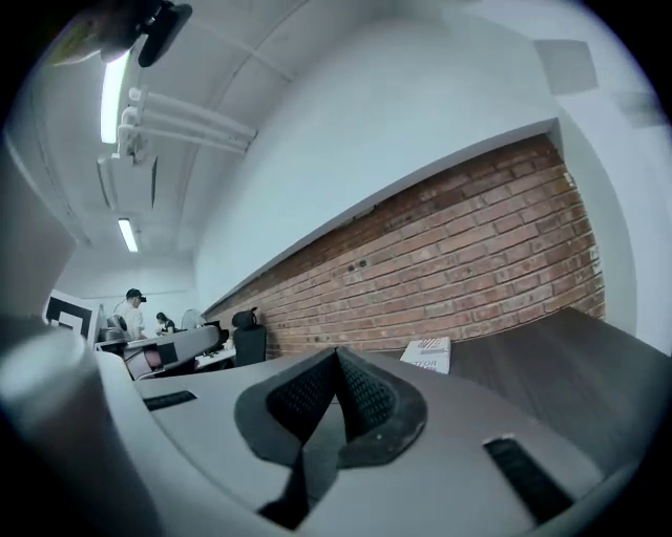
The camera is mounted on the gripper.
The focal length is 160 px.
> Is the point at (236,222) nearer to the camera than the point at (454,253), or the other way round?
point at (454,253)
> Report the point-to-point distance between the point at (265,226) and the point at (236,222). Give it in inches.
23.1
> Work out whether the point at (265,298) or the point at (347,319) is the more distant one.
point at (265,298)
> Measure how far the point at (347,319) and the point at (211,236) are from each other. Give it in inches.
91.7
